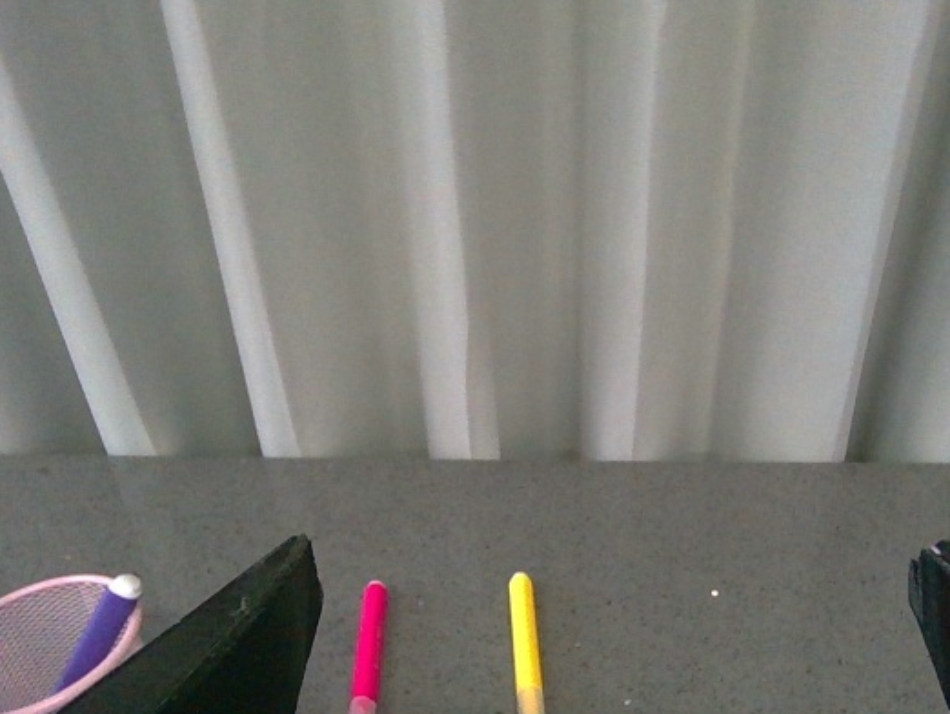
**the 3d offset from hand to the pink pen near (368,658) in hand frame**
0.116 meters left; 0.286 meters down; 0.224 meters forward

